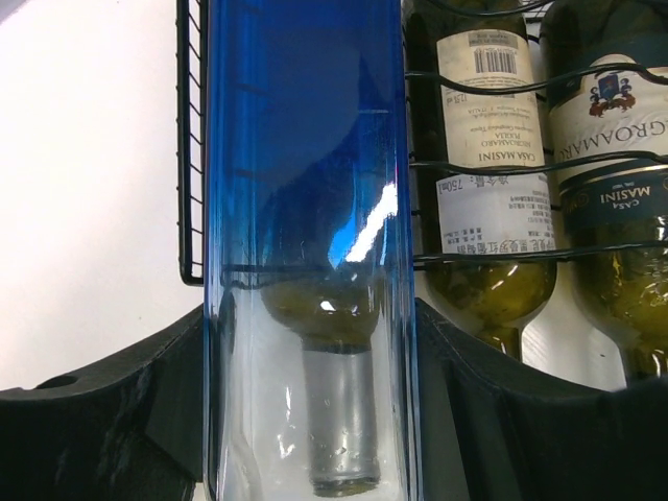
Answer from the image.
In this image, the depth of the point at 611,174 is roughly 22.1 centimeters.
From where the picture was taken, the point at 100,42 is about 31.1 centimeters away.
From the viewpoint of this photo, the point at 483,330 is 22.5 centimeters away.
Seen from the camera, the point at 323,106 lies at a depth of 11.9 centimeters.
The estimated distance from the point at 483,330 to the point at 611,174 is 11.0 centimeters.
